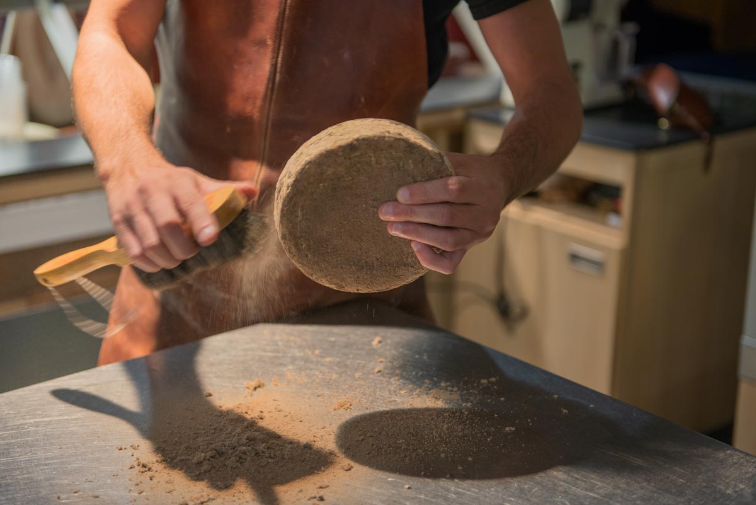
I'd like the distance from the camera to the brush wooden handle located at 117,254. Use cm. It's 139.0 cm away.
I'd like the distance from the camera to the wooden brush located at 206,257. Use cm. It's 143.6 cm away.
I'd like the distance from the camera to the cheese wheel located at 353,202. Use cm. It's 147.0 cm away.
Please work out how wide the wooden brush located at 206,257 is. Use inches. I'd estimate 2.3 in.
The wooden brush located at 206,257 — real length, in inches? Probably 9.7 in.
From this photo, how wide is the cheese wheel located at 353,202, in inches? Something like 7.4 in.
